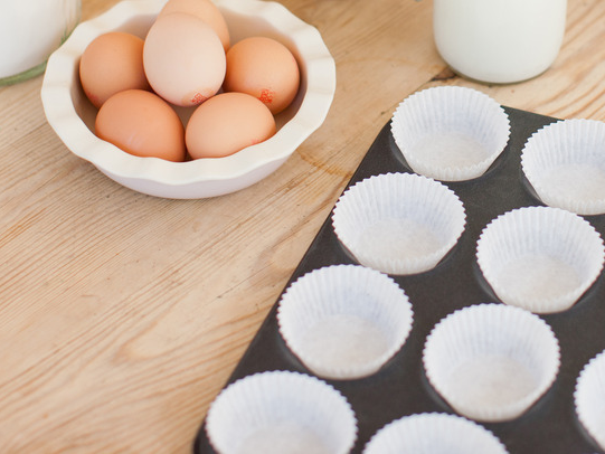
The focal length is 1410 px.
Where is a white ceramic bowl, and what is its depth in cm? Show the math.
Location: (194, 171)
Edges: (46, 117), (334, 84)
Size in pixels = √((334 - 46)² + (117 - 84)²) = 290 px
Real size ≈ 16.3 cm
Depth = focal length × real size / size in pixels = 1410 × 16.3 / 290 = 79.3 cm
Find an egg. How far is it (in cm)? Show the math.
Location: (183, 59)
Edges: (167, 13), (199, 103)
Size in pixels = √((199 - 167)² + (103 - 13)²) = 96 px
Real size ≈ 5.3 cm
Depth = focal length × real size / size in pixels = 1410 × 5.3 / 96 = 77.8 cm
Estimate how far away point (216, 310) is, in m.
0.75
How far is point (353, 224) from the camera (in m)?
0.78
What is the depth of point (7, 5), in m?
0.83
